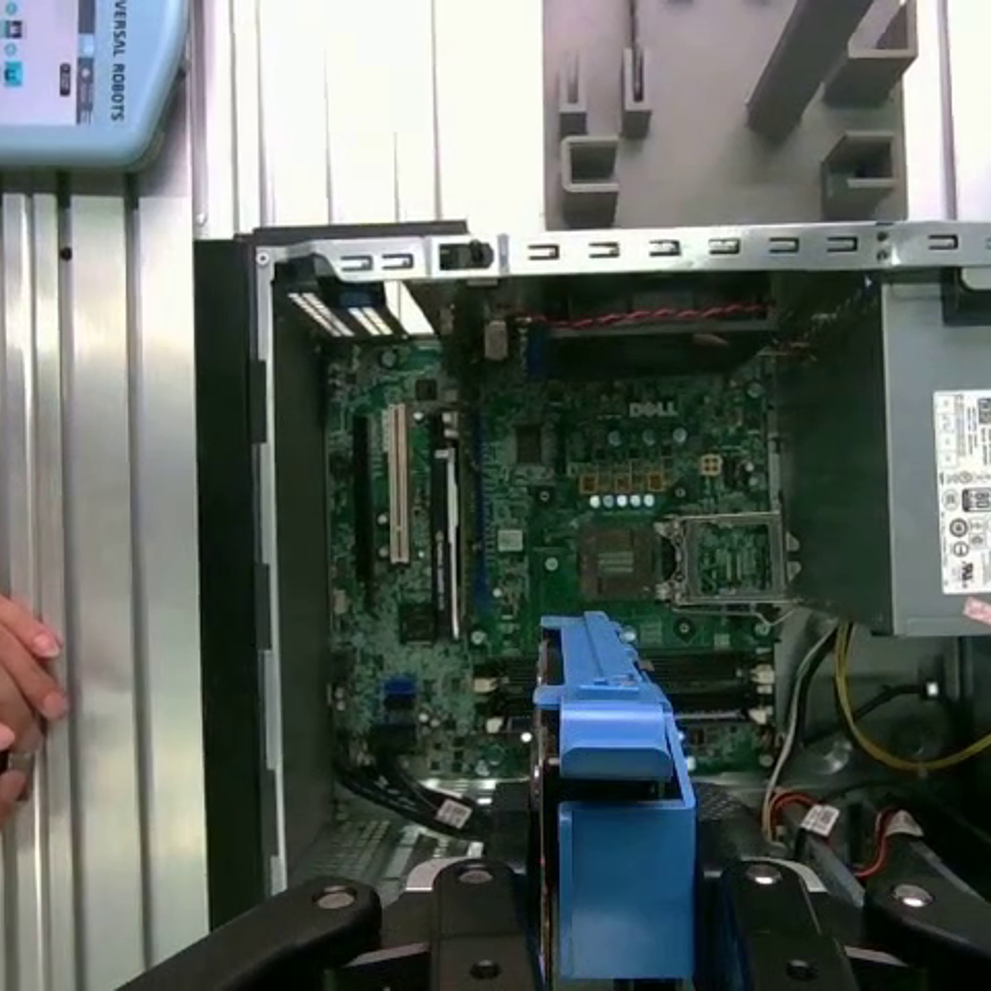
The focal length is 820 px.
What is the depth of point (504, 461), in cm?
45.4
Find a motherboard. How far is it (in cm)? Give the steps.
Location: (506, 494)
Edge pixels: (331, 551), (783, 544)
Apparent size = √((783 − 331)² + (551 − 544)²) = 452 px
Physical size ≈ 24.6 cm
Distance from the camera = focal length × physical size / apparent size = 820 × 24.6 / 452 = 44.6 cm
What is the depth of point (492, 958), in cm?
9.1
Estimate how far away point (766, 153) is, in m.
0.471
